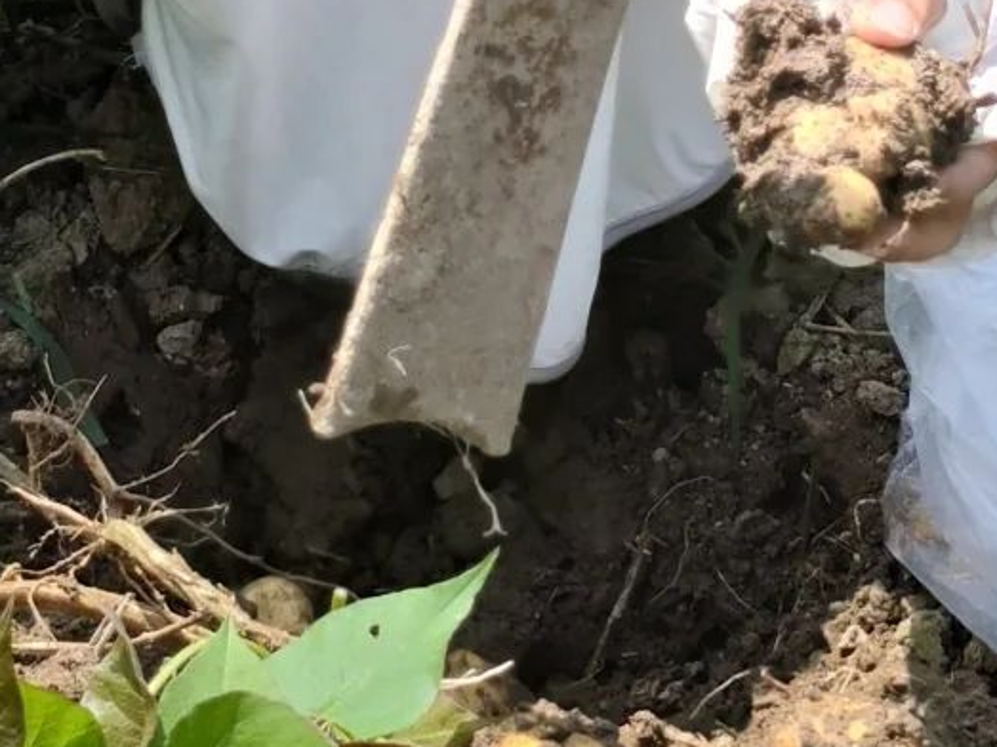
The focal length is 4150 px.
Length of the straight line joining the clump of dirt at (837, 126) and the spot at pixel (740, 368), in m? I'd say 0.31 m.
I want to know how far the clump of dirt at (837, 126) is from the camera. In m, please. 1.42 m.
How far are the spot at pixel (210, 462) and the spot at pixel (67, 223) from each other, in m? About 0.13 m apart.
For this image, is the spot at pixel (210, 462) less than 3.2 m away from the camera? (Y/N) Y
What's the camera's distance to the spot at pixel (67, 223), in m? It's about 1.74 m away.
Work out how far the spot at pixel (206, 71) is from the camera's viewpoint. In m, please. Approximately 1.67 m.
